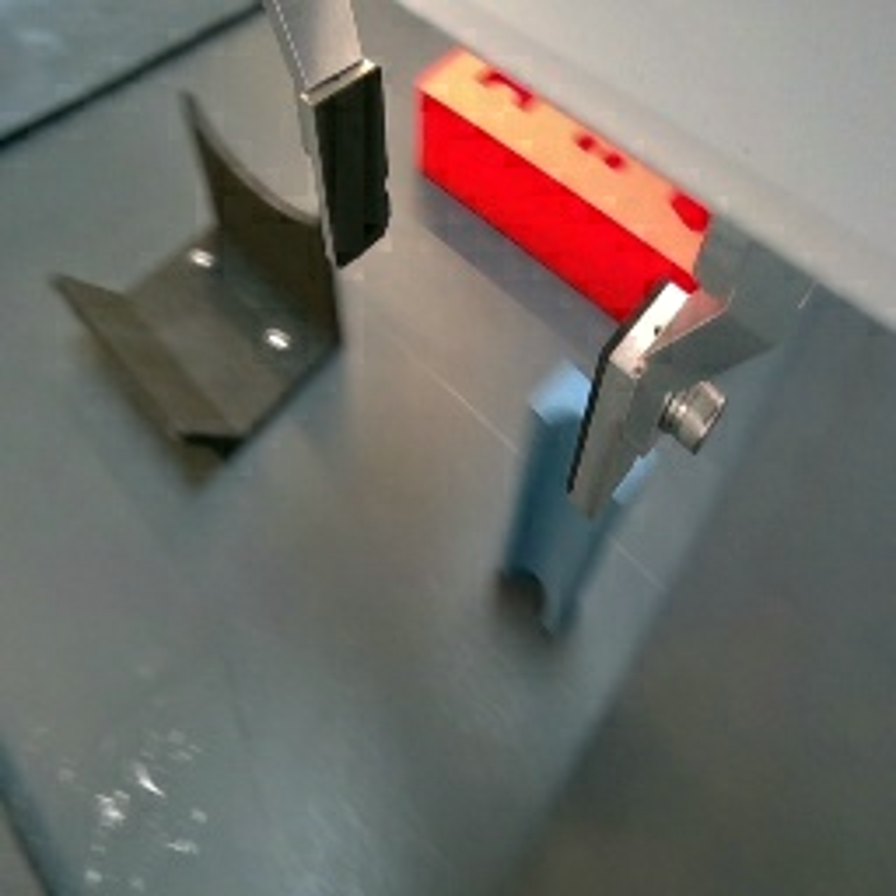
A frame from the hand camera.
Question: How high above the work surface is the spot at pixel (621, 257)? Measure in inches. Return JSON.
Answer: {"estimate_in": 1.3}

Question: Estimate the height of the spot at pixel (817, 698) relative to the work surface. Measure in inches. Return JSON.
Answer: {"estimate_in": 2.6}

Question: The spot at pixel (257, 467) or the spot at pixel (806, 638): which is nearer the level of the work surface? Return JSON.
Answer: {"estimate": "spot at pixel (257, 467)"}

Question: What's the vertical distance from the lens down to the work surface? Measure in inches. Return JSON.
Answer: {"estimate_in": 10.0}

